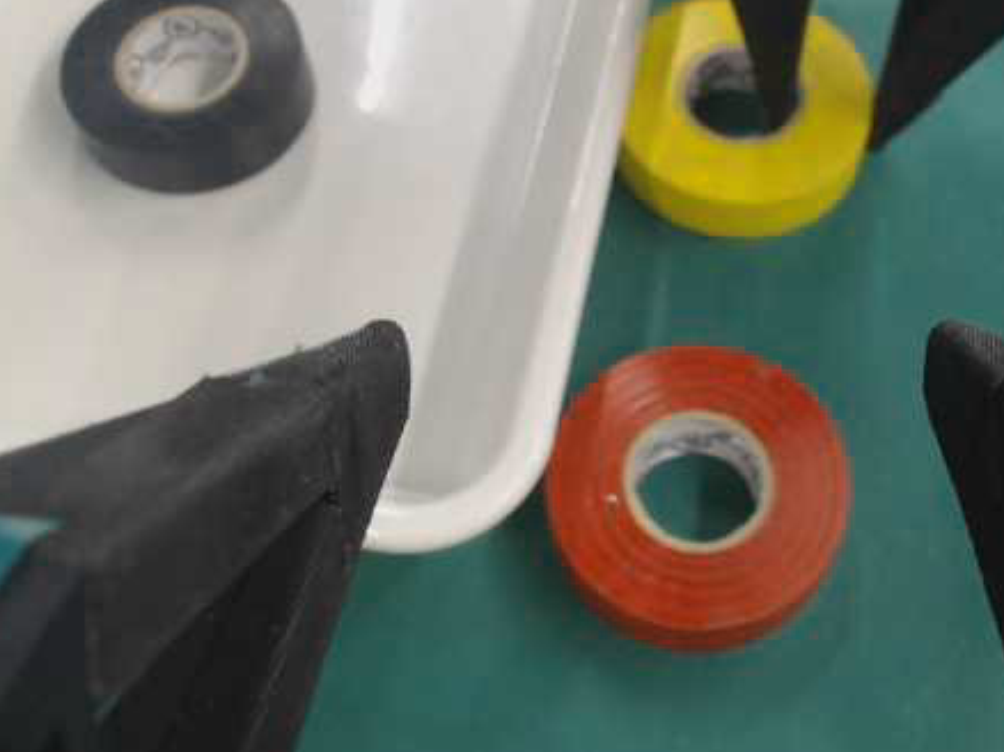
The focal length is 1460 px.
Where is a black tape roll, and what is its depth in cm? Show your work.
Location: (184, 74)
Edges: (76, 118), (300, 44)
Apparent span = sqrt((300 - 76)^2 + (118 - 44)^2) = 236 px
Physical span ≈ 6.3 cm
Depth = focal length * physical span / apparent span = 1460 * 6.3 / 236 = 39.0 cm
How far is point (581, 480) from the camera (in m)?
0.350
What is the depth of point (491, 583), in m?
0.356
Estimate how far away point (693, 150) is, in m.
0.401
